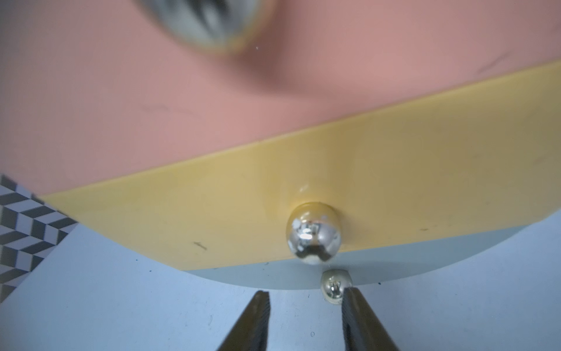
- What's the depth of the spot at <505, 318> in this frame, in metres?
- It's 0.141 metres away.
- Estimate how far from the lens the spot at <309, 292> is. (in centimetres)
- Estimated at 18.5 centimetres.
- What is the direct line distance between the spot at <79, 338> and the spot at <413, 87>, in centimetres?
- About 38.3 centimetres apart.
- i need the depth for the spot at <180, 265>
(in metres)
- 0.125 metres.
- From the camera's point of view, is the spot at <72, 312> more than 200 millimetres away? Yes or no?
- Yes.
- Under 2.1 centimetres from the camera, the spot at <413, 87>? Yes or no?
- No.
